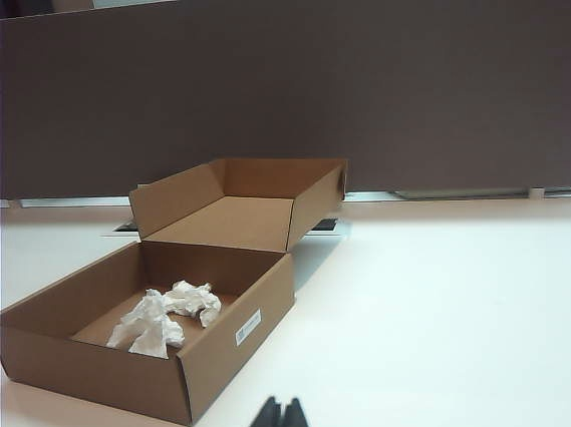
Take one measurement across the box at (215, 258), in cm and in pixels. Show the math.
Real size ≈ 41.2 cm
Edge pixels: (68, 394), (325, 159)
Size in the image = √((325 - 68)² + (394 - 159)²) = 348 px
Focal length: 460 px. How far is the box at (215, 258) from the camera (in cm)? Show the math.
Distance = focal length · real size / size in the image = 460 · 41.2 / 348 = 54.5 cm
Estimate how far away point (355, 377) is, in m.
0.380
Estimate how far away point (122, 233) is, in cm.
75.1
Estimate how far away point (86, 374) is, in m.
0.363
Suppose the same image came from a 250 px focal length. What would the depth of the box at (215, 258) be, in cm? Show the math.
Distance = focal length · real size / size in the image = 250 · 41.2 / 348 = 29.6 cm
